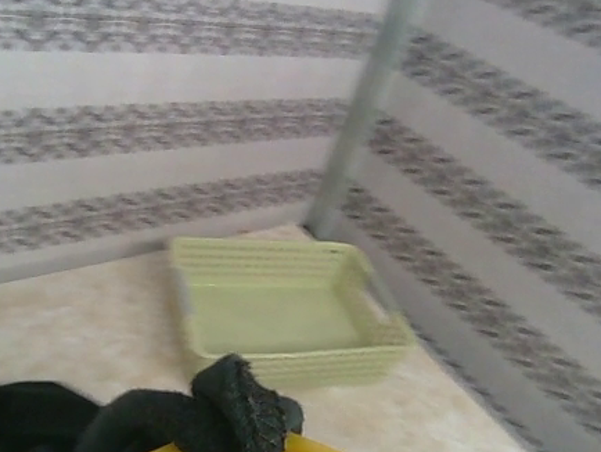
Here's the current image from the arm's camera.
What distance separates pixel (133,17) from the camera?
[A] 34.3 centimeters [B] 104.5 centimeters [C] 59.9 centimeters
[C] 59.9 centimeters
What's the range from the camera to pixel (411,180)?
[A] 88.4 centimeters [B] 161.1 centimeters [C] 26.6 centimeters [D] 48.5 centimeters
[A] 88.4 centimeters
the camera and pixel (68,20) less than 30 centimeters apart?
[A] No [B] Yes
[A] No
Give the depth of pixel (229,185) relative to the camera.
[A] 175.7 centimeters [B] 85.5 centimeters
[B] 85.5 centimeters
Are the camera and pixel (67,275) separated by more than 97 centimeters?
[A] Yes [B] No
[B] No
